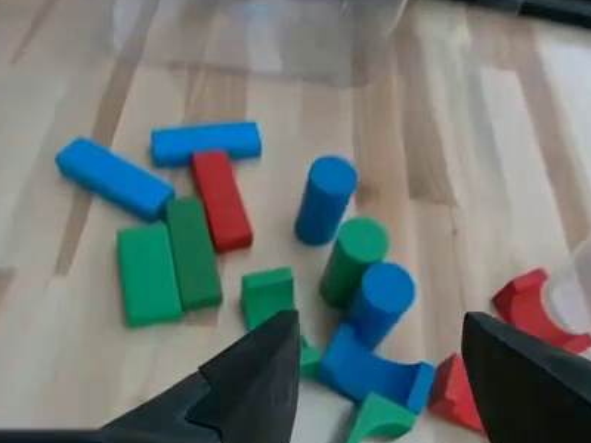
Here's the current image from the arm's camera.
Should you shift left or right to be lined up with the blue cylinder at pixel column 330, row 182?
Left for the blue cylinder at pixel column 330, row 182.
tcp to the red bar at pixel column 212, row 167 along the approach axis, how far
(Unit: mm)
230 millimeters forward.
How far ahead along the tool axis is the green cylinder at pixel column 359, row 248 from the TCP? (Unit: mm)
153 millimeters in the pointing direction.
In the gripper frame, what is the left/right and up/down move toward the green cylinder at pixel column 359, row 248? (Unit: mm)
Shift 6 millimeters to the left and 38 millimeters down.
